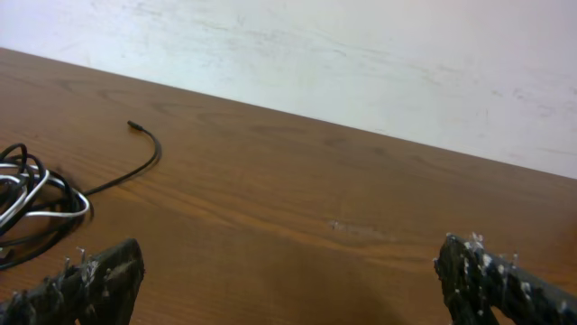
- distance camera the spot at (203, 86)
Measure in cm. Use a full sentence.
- The range from the camera to the spot at (203, 86) is 62.3 centimetres.
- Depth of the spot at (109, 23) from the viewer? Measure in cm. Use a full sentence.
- The spot at (109, 23) lies at roughly 59.0 centimetres from the camera.
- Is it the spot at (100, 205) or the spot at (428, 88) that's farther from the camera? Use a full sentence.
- Measured from the camera, the farther of the spot at (100, 205) and the spot at (428, 88) is the spot at (428, 88).
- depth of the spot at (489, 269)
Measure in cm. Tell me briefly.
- The scene depth at the spot at (489, 269) is 7.1 centimetres.
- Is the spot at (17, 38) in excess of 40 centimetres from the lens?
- yep
